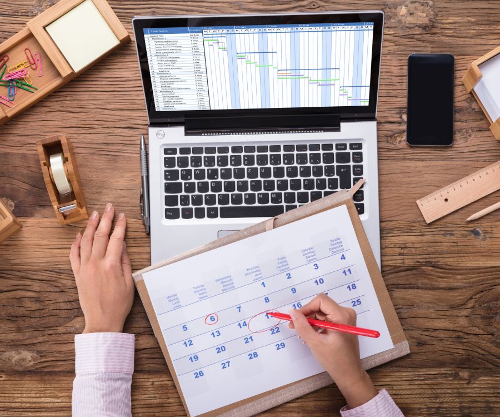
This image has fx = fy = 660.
how far between the spot at column 128, row 82 and the black smartphone near column 430, row 100
Options: 45cm | 28cm
45cm

Need depth of the spot at column 217, row 318 from the camera.
Options: 160cm | 94cm | 32cm | 55cm
94cm

Has the silver pen got more than 50cm of space between it and the camera?
Options: No | Yes
Yes

Need depth of the laptop keyboard from the camera.
Options: 96cm | 56cm
96cm

What's the range from the camera to the laptop?
Options: 187cm | 50cm | 25cm | 96cm
96cm

